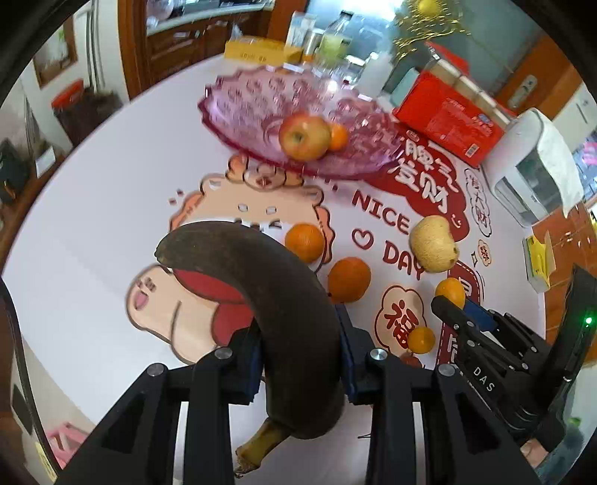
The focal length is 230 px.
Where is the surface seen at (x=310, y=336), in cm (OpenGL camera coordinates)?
(0.5, -3.2, -8.5)

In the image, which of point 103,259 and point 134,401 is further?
point 103,259

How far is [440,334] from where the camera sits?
246 mm

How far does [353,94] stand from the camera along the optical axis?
31.5cm

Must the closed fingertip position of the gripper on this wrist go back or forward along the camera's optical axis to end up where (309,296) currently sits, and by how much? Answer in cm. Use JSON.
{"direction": "back", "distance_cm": 4.0}

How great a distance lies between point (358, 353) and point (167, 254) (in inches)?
3.97

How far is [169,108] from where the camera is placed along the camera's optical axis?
29.5 cm

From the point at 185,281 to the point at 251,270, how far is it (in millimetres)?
148

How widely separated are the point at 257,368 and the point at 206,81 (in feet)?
1.67

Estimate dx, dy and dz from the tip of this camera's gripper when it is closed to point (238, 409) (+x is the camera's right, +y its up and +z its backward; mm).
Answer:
(-53, -108, -38)

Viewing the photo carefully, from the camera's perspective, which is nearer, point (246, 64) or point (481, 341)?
point (481, 341)

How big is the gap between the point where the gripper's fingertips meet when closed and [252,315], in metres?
0.09

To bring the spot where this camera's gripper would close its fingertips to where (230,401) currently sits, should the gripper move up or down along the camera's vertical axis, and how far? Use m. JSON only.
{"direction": "down", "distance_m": 0.017}

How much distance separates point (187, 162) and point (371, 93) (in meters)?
0.48

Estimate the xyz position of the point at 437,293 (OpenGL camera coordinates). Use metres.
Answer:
(0.132, -0.038, -0.186)

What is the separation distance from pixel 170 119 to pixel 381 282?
1.299ft

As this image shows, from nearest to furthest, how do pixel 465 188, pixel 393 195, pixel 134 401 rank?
pixel 134 401 < pixel 393 195 < pixel 465 188

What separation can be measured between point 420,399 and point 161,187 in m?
0.30

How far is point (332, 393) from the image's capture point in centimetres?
8.8

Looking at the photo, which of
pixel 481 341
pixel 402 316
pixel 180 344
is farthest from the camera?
pixel 402 316

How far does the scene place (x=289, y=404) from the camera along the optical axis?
8.4 cm

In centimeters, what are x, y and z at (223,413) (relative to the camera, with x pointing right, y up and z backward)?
(-2.1, -4.7, -5.2)

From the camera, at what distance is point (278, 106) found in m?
0.33

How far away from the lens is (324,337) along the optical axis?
3.43 inches

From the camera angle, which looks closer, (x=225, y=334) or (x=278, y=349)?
(x=278, y=349)

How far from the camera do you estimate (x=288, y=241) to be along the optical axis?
0.22m

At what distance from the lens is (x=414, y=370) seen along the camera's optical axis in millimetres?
71
